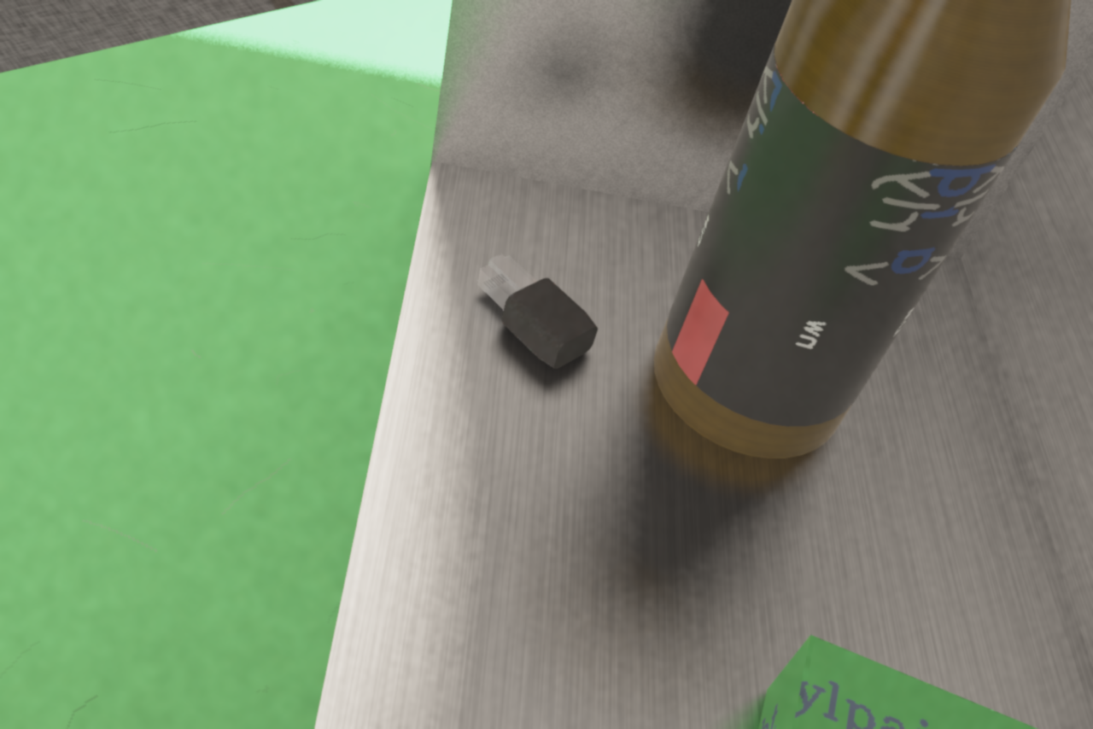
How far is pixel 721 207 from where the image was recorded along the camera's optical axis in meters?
0.264

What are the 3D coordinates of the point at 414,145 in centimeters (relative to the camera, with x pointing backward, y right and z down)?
(-37.8, -4.8, -7.9)

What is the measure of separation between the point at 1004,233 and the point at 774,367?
132 millimetres

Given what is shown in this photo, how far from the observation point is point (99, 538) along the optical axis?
9.99 inches

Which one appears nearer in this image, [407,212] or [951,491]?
[951,491]

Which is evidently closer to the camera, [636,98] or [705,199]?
[636,98]

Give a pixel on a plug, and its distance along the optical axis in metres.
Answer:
(538, 312), 0.301 metres

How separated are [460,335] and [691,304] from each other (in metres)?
0.069

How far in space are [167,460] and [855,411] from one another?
0.198 meters

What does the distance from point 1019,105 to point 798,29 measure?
0.157 feet

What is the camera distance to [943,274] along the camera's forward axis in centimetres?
37.0

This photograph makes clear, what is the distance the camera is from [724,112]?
338 mm

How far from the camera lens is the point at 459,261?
1.075 ft

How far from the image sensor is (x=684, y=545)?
272 millimetres

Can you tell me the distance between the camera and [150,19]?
1.689m

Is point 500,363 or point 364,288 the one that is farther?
point 364,288

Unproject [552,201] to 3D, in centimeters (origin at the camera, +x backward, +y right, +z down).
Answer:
(-35.6, 0.2, -5.6)

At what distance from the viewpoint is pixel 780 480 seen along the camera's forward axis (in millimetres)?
293
